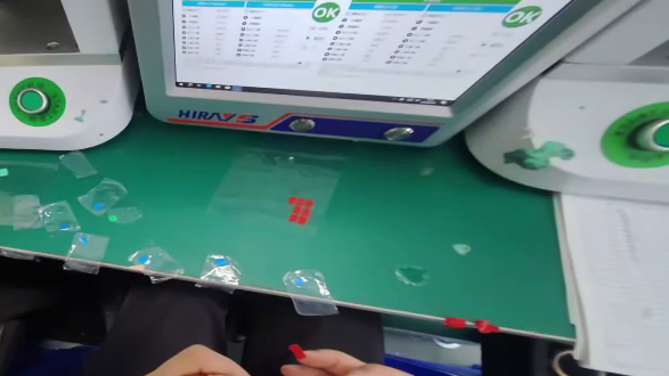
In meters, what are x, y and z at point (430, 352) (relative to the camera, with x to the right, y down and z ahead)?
(0.214, 0.509, 1.016)

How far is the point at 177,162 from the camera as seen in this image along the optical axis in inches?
14.32

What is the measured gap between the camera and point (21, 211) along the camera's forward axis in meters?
0.276

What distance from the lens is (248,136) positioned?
409mm

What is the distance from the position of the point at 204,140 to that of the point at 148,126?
0.068 m

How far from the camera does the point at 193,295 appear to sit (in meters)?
0.360

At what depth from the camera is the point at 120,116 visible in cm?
34.3

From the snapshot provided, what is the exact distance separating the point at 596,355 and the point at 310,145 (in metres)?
0.302

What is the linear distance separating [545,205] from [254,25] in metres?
0.318

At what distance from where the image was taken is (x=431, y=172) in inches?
17.10

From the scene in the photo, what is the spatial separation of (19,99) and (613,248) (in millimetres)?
529

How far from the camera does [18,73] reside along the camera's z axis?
0.922 feet

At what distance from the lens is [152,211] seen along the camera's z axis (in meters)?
0.322

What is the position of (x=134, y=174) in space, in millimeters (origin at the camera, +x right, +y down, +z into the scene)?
(-182, -27, 339)

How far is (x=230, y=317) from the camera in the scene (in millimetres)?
439

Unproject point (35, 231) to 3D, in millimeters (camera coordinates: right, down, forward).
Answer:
(-260, 46, 269)
